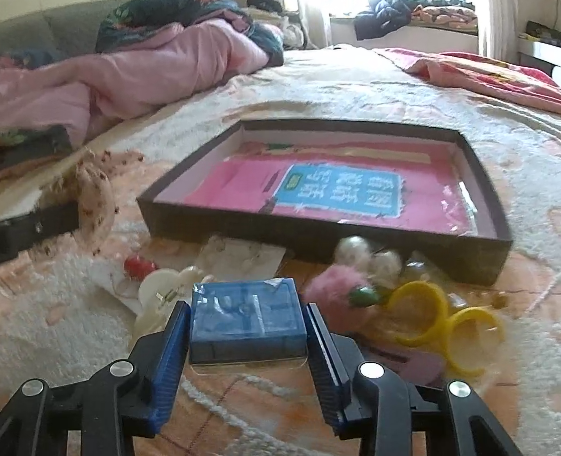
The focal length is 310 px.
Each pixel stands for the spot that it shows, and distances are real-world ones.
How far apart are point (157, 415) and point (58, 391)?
31 mm

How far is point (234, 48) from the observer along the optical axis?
851 millimetres

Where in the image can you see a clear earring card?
(244, 256)

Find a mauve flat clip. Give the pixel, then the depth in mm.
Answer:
(425, 364), 120 mm

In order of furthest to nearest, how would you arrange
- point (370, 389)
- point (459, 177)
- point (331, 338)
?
point (459, 177), point (331, 338), point (370, 389)

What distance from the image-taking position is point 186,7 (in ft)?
3.461

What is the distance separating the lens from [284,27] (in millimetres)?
1961

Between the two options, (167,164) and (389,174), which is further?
(167,164)

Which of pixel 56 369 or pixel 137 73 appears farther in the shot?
pixel 137 73

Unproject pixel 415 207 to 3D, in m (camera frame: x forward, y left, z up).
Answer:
(0.262, -0.124, 0.019)

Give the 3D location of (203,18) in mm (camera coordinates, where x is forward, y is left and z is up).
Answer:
(974, 276, 825)

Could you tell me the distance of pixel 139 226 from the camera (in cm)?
28.6

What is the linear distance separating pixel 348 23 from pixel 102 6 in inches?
79.99

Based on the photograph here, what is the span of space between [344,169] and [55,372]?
324mm

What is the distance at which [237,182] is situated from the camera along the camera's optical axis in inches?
13.18

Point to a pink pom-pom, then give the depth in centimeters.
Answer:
(331, 286), 15.1 centimeters

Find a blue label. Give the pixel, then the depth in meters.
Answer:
(344, 190), 0.293 meters

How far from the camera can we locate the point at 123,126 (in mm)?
653

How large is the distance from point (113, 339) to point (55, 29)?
155.1 centimetres

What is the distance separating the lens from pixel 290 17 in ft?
7.046

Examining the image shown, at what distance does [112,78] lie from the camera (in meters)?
0.621
